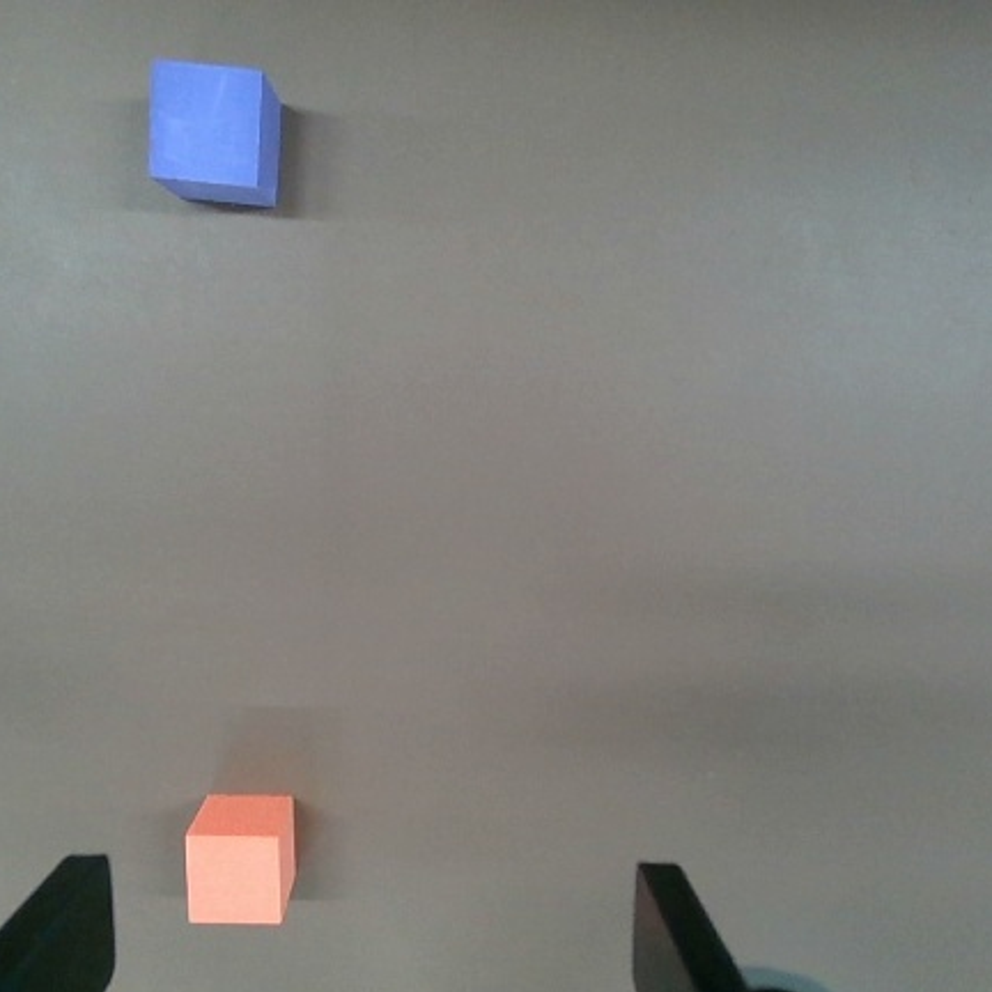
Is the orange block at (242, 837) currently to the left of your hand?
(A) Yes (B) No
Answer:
A
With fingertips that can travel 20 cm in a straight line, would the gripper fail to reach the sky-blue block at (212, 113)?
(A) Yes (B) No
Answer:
A
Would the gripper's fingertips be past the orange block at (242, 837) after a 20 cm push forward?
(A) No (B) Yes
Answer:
A
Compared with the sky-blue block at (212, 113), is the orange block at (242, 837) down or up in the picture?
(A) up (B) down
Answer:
B
